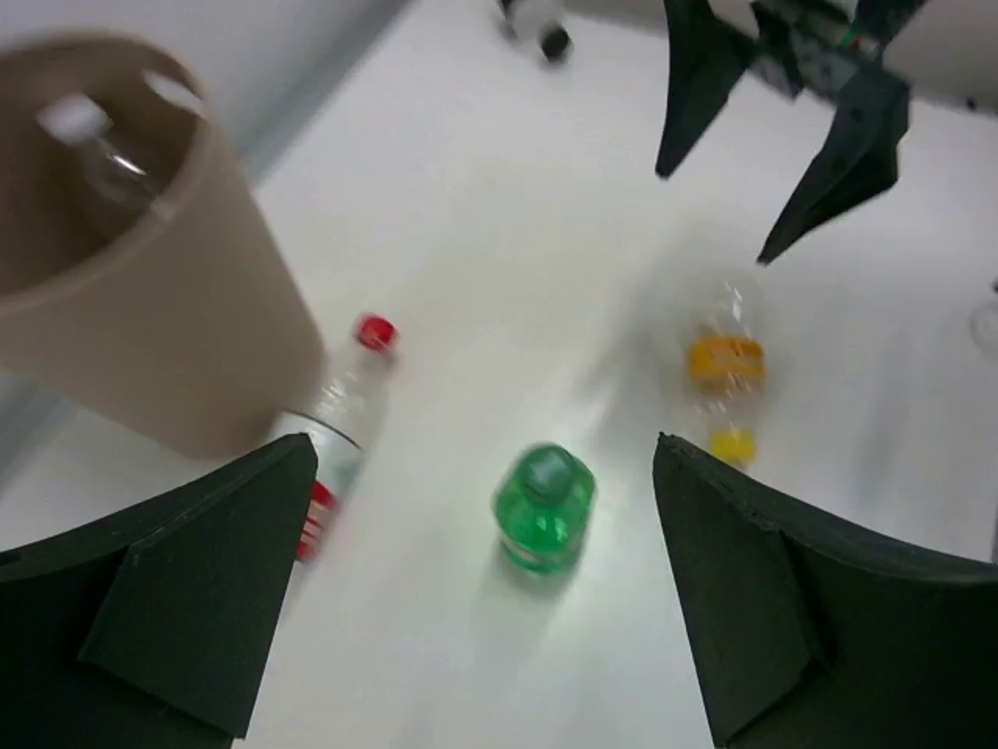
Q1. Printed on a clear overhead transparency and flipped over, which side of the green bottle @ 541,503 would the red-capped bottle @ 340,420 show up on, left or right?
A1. right

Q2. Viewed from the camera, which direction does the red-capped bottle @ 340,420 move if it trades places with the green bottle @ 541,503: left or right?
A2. right

